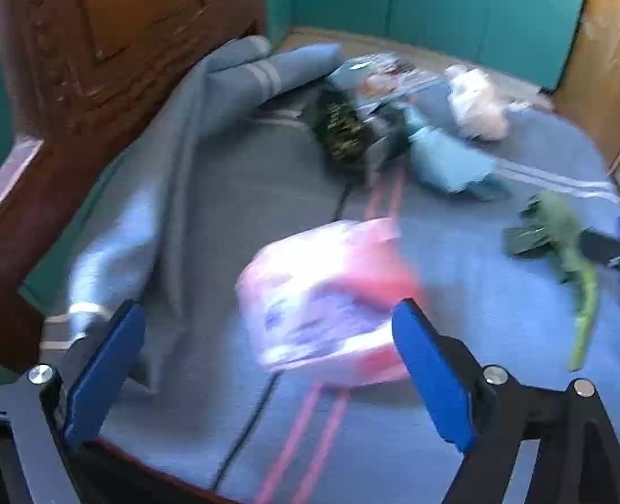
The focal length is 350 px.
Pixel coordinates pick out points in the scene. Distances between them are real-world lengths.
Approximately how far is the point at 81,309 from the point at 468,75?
1.094 ft

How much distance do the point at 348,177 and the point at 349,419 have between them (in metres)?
0.153

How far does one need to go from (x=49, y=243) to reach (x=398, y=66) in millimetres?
291

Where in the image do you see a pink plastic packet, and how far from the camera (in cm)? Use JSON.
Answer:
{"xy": [327, 294], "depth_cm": 13.2}

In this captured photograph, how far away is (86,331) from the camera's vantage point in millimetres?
113

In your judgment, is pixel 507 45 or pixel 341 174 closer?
pixel 341 174

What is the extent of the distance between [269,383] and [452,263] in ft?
0.431

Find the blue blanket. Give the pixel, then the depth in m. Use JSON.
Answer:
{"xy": [196, 208], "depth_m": 0.225}

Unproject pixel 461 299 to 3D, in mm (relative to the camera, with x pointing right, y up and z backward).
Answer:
(90, -30, -194)

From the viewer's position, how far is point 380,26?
1.274 m

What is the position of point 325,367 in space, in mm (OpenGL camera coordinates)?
(7, -46, -135)

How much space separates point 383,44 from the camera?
1.336 m

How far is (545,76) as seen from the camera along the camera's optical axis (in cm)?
119.6

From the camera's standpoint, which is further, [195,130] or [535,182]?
[535,182]

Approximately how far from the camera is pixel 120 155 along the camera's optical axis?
168 mm

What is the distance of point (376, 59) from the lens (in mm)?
276

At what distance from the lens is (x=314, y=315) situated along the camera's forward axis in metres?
0.132

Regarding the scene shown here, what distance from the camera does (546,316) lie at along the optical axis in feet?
0.607

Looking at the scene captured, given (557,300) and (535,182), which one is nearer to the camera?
(557,300)
